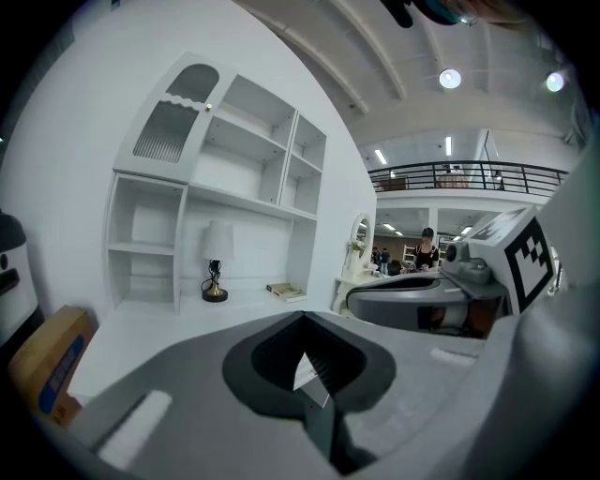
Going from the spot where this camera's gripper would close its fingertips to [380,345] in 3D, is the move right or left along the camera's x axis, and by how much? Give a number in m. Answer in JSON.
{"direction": "right", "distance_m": 0.026}

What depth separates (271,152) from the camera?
2.278 ft

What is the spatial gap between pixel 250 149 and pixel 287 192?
388 millimetres

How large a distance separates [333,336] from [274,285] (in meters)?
0.928

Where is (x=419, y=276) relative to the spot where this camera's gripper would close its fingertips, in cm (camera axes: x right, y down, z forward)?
(11.7, -1.7, 1.4)

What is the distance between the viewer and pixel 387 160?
4917mm

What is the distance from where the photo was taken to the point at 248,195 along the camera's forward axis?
804 millimetres

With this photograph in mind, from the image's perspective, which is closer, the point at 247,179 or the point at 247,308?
the point at 247,308

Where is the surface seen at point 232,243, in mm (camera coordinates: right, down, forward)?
(-338, 5, 638)

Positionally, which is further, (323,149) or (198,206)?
(323,149)

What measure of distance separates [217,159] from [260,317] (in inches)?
33.12

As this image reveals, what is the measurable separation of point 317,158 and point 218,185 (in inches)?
26.08

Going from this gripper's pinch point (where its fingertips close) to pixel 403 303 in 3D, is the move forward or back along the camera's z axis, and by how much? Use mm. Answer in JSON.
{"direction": "back", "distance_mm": 20}

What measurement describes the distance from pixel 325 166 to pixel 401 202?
3602mm

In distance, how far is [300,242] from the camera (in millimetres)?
961

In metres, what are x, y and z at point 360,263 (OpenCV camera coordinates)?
(0.742, 0.279, 1.731)

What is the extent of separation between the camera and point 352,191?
1.618 meters

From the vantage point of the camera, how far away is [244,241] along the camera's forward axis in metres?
0.824

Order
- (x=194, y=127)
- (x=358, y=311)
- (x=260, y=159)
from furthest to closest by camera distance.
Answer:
(x=260, y=159)
(x=194, y=127)
(x=358, y=311)

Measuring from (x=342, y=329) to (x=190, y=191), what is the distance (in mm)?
712

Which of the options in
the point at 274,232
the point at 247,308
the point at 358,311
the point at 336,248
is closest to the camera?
the point at 358,311

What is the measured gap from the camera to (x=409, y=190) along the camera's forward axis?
123.94 inches

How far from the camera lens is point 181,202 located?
0.405 metres

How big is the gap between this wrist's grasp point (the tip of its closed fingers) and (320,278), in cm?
125.9

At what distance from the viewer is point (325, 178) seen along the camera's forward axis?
1235 mm

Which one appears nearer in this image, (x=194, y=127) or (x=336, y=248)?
(x=194, y=127)

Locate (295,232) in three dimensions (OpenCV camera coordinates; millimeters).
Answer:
(-48, -73, 1008)
